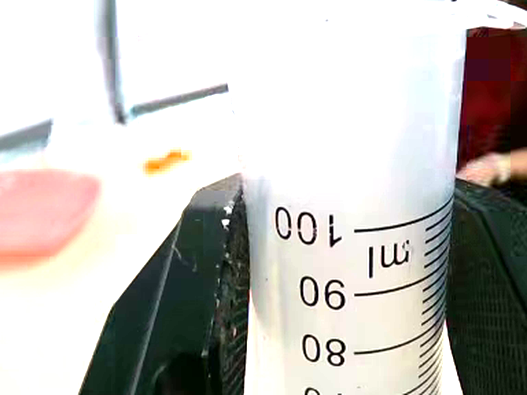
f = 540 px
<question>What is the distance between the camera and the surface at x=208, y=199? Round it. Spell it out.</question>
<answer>eight centimetres</answer>
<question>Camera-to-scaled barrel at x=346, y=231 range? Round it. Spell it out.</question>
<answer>seven centimetres</answer>
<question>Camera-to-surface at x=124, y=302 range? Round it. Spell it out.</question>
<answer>seven centimetres</answer>
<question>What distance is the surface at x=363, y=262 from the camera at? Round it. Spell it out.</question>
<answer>seven centimetres</answer>
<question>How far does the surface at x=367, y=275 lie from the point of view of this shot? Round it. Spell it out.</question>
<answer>eight centimetres</answer>
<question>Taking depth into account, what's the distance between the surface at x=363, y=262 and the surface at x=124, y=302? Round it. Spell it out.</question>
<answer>three centimetres</answer>
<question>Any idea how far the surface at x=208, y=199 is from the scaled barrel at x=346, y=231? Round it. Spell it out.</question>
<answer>two centimetres</answer>
